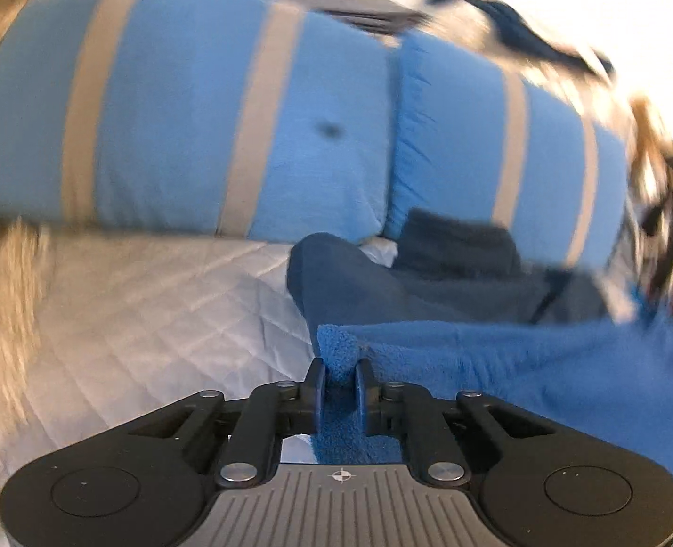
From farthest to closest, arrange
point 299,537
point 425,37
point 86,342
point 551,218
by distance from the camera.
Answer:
point 551,218 > point 425,37 > point 86,342 > point 299,537

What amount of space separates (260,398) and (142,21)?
1.399 ft

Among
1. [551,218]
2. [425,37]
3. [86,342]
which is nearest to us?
[86,342]

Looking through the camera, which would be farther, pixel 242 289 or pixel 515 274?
pixel 515 274

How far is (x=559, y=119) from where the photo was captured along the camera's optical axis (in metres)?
0.501

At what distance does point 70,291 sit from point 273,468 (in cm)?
34.8

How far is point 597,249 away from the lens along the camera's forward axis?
0.611 metres

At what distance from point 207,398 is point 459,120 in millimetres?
503

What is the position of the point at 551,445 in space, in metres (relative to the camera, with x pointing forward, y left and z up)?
(0.062, -0.050, -0.039)

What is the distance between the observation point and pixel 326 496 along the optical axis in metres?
0.055

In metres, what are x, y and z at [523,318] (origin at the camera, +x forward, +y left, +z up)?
(0.395, -0.238, -0.056)

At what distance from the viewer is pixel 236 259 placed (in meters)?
0.410

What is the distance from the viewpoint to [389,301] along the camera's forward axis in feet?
0.918

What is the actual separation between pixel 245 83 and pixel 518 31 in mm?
524

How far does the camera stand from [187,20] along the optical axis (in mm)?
299

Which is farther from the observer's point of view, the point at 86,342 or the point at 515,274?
the point at 515,274

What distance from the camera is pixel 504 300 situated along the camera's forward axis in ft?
1.323

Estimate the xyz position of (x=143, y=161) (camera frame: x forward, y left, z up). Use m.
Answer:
(0.334, 0.217, 0.128)

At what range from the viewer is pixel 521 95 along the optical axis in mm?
476

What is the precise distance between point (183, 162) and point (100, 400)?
266mm

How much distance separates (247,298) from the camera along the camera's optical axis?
356 mm

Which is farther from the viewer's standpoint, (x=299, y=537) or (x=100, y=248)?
(x=100, y=248)

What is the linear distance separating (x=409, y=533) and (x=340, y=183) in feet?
1.370
